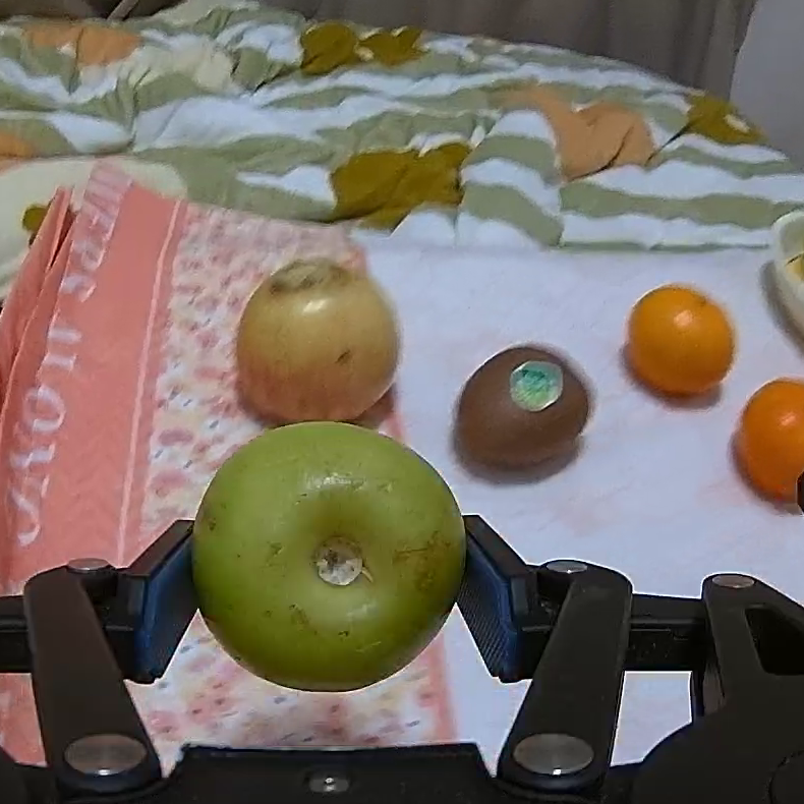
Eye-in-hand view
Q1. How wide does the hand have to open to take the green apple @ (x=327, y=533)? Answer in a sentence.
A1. I'd say 4.8 cm.

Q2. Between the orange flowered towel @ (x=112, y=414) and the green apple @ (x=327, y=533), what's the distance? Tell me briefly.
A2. roughly 22.9 cm

